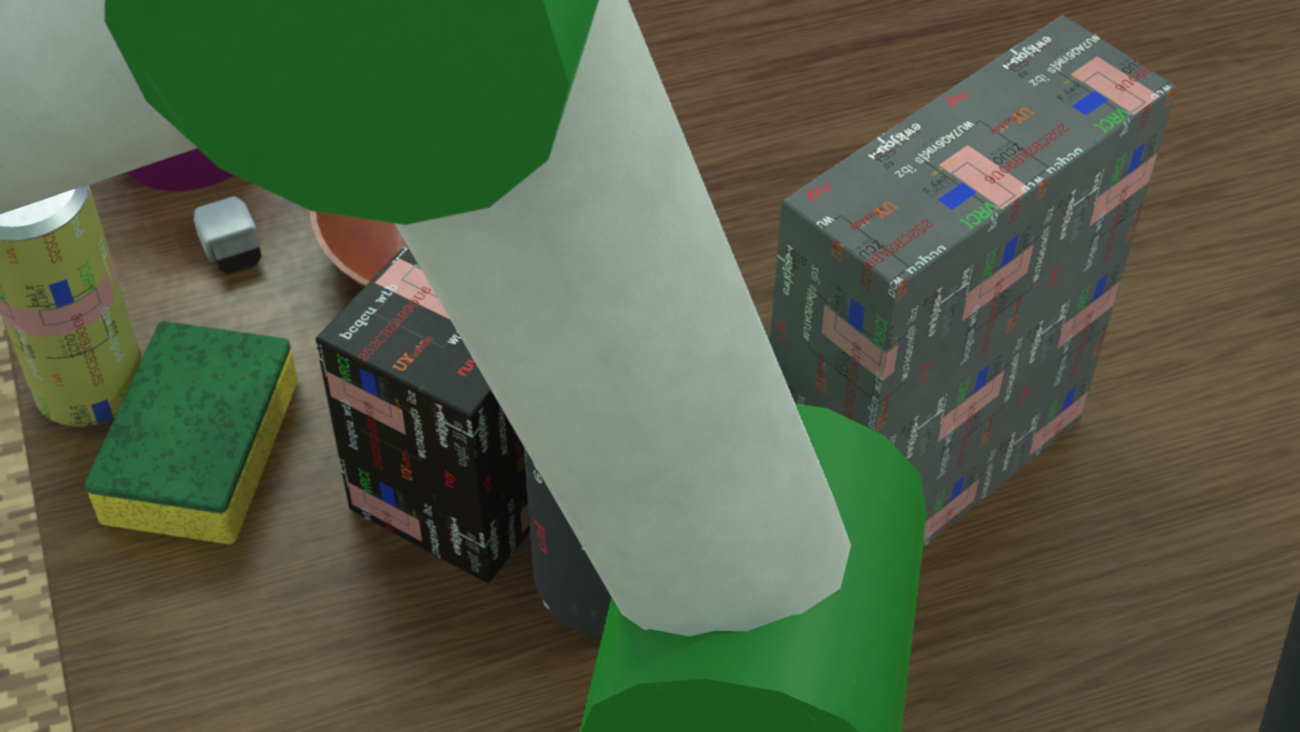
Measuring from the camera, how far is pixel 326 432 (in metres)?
0.888

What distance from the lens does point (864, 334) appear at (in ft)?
2.289

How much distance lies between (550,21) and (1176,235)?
26.77 inches

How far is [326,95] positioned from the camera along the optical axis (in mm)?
383

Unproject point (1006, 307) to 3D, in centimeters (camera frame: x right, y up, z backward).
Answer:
(14.0, 2.3, -74.6)

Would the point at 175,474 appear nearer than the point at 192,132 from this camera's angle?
No

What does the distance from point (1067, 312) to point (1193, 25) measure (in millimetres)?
356

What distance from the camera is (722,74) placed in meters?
1.050

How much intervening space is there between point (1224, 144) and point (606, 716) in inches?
23.76

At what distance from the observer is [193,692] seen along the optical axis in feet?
2.620

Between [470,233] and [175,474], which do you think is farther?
[175,474]

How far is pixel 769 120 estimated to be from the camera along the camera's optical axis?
3.368 ft

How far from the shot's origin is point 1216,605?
2.721 feet

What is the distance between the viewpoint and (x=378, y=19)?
36.5cm

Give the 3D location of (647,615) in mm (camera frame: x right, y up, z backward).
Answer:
(-1, -72, -543)

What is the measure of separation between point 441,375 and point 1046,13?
0.498 m
